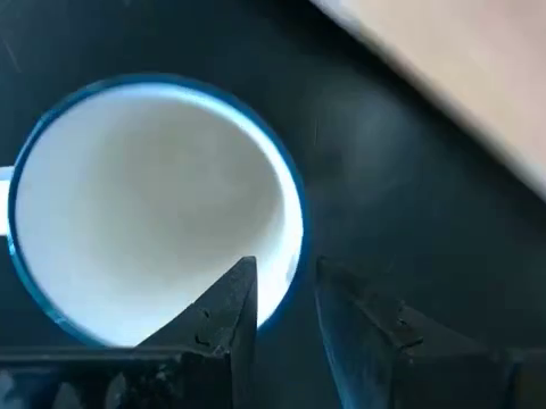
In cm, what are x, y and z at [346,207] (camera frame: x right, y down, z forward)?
(4.2, 0.2, 21.5)

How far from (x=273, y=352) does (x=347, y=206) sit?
108 millimetres

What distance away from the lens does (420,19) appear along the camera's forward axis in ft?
0.489

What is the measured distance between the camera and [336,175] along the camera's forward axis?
21.0 centimetres

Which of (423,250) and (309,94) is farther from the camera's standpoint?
(423,250)

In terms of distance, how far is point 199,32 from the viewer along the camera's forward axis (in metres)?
0.189

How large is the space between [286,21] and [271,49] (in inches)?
0.61

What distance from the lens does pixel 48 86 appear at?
193mm

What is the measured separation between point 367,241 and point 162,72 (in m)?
0.150

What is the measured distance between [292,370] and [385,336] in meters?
0.201

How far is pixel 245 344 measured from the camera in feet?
0.248

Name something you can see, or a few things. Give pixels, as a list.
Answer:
- blue-patterned mug (154, 210)

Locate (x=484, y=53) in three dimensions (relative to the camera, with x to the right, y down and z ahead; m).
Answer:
(0.085, -0.061, 0.153)

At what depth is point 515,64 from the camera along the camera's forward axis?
15.5cm

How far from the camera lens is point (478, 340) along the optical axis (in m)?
0.242

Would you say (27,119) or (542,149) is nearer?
(542,149)

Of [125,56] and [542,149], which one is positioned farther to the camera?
[125,56]

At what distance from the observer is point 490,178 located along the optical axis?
214 mm
